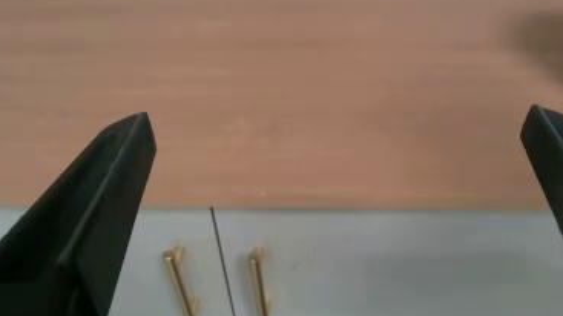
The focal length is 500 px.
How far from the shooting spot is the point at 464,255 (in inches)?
19.24

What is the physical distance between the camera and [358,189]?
1.388 ft

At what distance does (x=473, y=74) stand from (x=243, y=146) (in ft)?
0.934

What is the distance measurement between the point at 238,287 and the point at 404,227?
201 mm

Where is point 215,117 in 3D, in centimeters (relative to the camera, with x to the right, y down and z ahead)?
(-6.6, -4.1, 50.6)

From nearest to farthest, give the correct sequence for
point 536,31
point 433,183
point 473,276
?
point 433,183
point 473,276
point 536,31

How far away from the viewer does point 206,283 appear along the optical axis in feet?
1.767

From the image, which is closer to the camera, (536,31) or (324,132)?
(324,132)

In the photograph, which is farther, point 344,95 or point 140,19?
point 140,19

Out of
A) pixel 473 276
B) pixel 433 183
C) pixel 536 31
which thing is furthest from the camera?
pixel 536 31

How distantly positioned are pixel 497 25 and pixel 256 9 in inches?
13.06

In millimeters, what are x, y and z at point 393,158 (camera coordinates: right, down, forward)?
(103, 1, 450)

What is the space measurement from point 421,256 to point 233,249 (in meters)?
0.187

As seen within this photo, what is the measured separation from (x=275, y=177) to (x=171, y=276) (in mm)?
151

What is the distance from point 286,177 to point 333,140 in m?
0.068

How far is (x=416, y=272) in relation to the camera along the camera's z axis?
51.5 cm

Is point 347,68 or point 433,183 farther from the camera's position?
point 347,68

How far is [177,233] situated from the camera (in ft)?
1.546

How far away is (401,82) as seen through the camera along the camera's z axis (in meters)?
0.546

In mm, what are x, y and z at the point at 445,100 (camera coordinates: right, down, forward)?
(176, -62, 519)

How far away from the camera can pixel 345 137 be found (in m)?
0.477

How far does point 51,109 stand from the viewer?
52.7 cm

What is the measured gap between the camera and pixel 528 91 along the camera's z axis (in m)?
0.528
